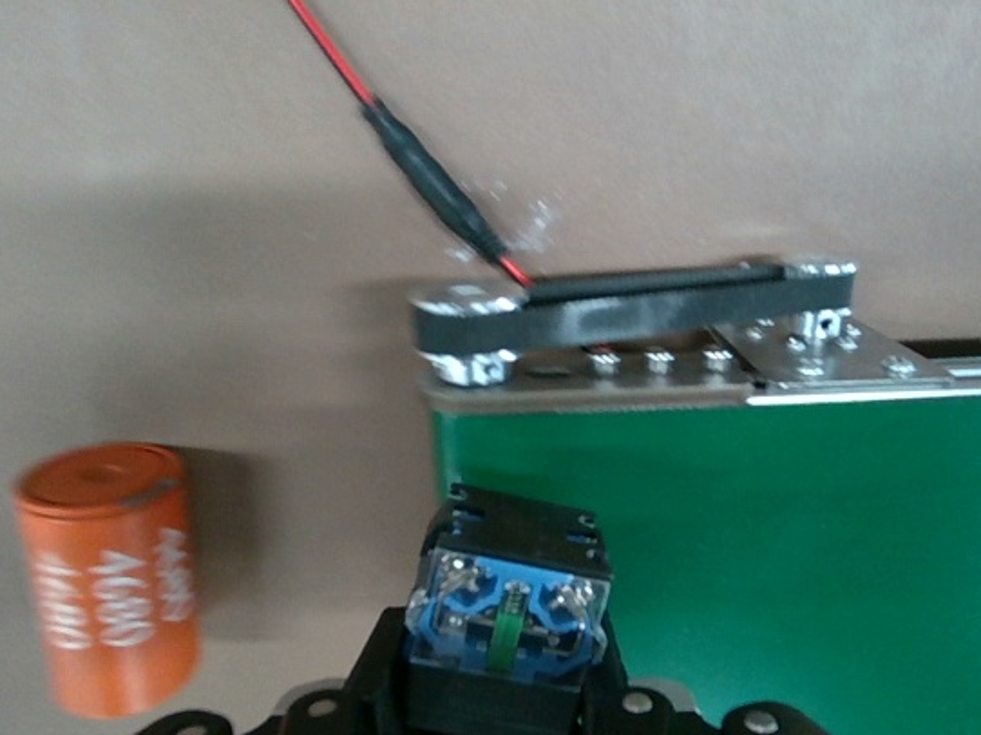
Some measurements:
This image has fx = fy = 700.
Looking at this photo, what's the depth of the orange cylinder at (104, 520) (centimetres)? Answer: 21 cm.
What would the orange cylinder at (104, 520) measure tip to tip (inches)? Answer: 4 in.
